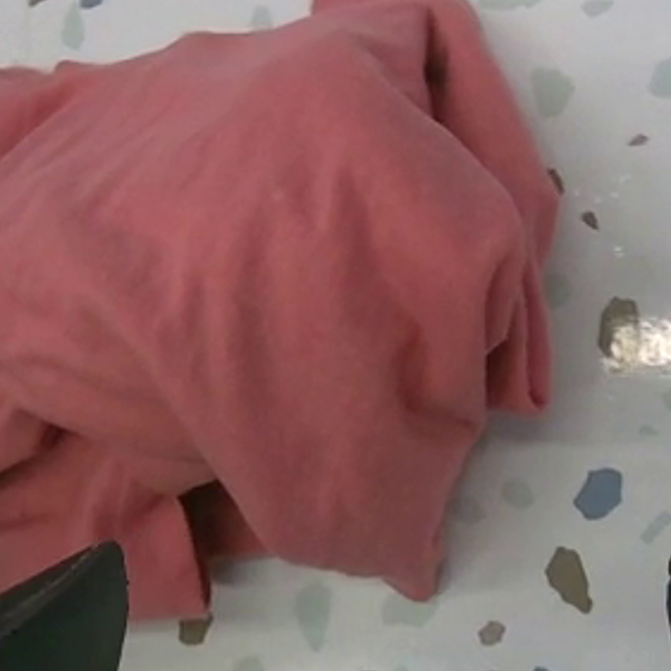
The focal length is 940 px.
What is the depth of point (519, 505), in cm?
27.4
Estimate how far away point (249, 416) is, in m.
0.209
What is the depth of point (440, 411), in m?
0.225
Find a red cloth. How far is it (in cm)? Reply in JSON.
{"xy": [218, 309], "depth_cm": 20.4}
